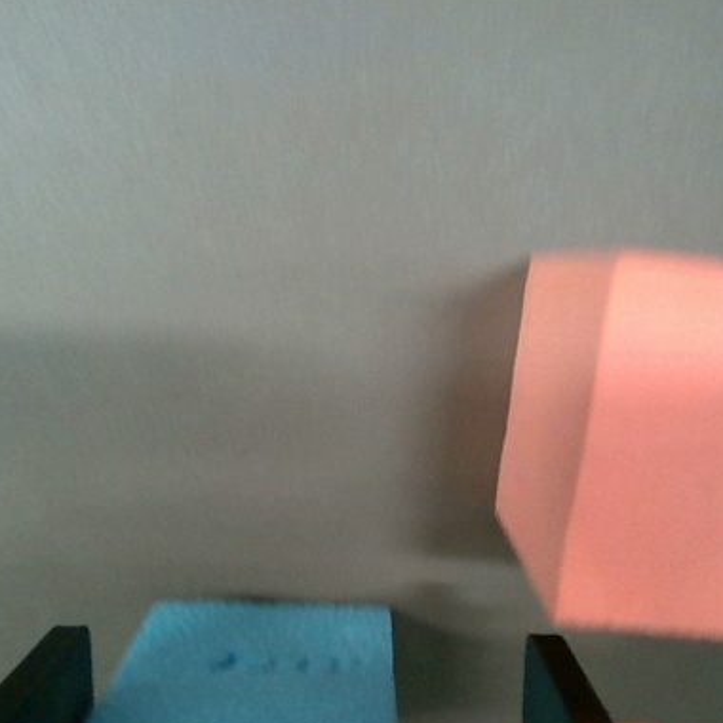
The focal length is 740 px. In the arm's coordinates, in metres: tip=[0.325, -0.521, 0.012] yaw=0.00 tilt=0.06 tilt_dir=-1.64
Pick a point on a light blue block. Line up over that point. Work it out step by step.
Light blue block: at (240, 706)
Spot straight below the gripper: (309, 671)
Gap right in the picture ≈ -0.012 m
Gap up in the picture ≈ 0.006 m (measured parallel to the ground, though from here the point appears below the landing spot)
Picture right, in the arm's axes = (cos(yaw), sin(yaw)) = (cos(0.00), sin(0.00)) = (1.000, 0.000)
Picture up, in the arm's axes = (-sin(yaw), cos(yaw)) = (0.000, 1.000)
Move = gap right × picture right + gap up × picture up = -0.012 × (1.000, 0.000) + 0.006 × (0.000, 1.000) = (-0.012, 0.006) m
Target = tip + move = (0.325, -0.521) + (-0.012, 0.006) = (0.313, -0.515) m
Length of the move = √((-0.012)² + 0.006²) = 0.013 m
Already lined up (within 0.02 m)? 0.013 < 0.02, so yes
